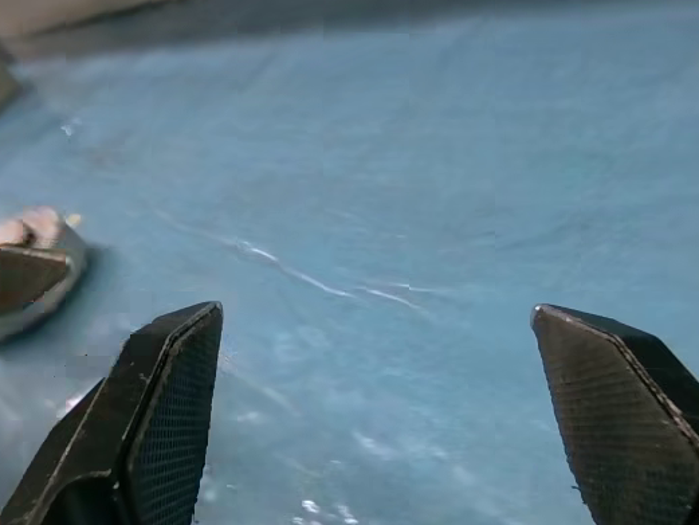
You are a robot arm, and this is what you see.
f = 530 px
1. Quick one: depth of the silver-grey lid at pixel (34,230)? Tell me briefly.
The silver-grey lid at pixel (34,230) is at a depth of 319 millimeters.
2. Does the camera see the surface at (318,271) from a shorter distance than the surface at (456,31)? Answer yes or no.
yes
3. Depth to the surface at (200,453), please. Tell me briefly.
From where the picture was taken, the surface at (200,453) is about 86 millimeters away.
